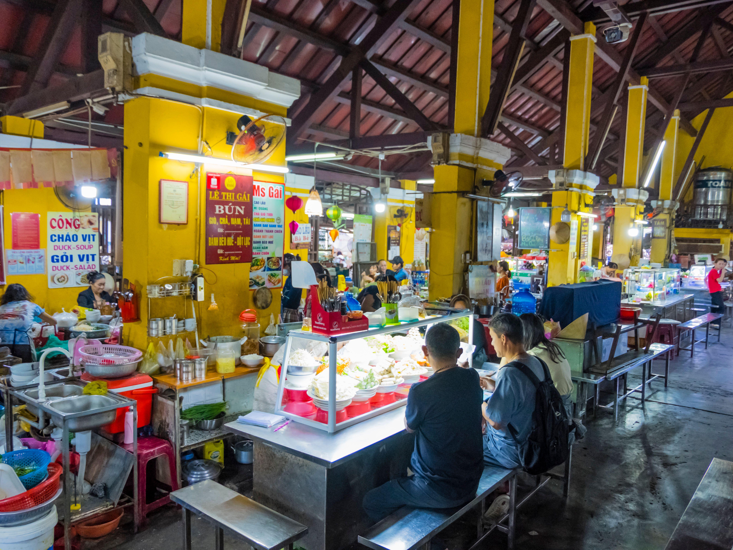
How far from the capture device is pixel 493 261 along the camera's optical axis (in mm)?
8252

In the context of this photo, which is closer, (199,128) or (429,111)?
(199,128)

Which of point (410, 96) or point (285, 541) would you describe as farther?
point (410, 96)

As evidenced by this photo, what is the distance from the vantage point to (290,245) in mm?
10120

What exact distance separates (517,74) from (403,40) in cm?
311

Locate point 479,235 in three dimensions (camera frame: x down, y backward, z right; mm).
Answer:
(-624, -7772, 1775)

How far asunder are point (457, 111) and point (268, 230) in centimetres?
381

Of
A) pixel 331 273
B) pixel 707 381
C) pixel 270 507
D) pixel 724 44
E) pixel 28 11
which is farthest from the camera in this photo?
pixel 724 44

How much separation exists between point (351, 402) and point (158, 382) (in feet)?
6.31

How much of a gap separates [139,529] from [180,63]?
4030mm

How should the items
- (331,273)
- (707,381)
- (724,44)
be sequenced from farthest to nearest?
(724,44), (331,273), (707,381)

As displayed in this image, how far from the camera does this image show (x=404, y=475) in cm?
412

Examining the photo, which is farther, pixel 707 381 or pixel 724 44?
pixel 724 44

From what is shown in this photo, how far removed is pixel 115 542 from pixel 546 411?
11.0 ft

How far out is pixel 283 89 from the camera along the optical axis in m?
5.54

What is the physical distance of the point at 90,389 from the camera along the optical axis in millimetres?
3947

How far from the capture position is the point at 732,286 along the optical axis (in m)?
17.2

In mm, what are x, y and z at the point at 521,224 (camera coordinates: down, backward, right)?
(-1138, -11177, 3482)

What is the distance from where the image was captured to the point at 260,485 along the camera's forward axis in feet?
11.6

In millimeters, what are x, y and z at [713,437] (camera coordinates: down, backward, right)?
(1928, -5924, 4120)

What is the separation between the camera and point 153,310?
15.4 ft

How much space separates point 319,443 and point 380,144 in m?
6.88

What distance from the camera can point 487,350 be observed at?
6627 mm
